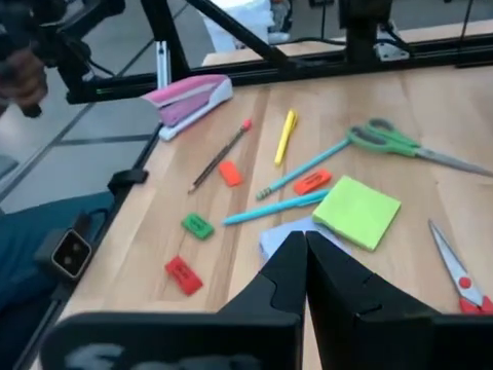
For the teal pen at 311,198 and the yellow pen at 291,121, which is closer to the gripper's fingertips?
teal pen

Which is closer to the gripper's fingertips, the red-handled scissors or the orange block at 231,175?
red-handled scissors

